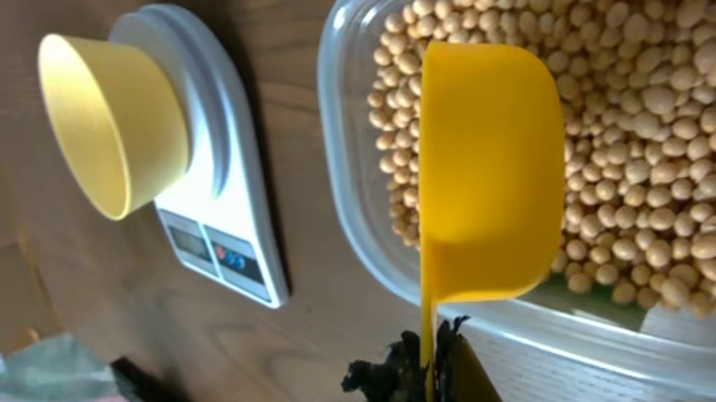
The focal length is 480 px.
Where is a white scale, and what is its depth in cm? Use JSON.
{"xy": [211, 207], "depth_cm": 35.8}
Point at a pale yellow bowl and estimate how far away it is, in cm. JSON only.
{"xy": [114, 110], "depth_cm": 26.3}
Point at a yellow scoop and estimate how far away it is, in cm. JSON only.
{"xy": [490, 172], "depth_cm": 10.1}
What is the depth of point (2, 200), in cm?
89.5
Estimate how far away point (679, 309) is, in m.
0.14
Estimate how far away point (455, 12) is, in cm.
15.1
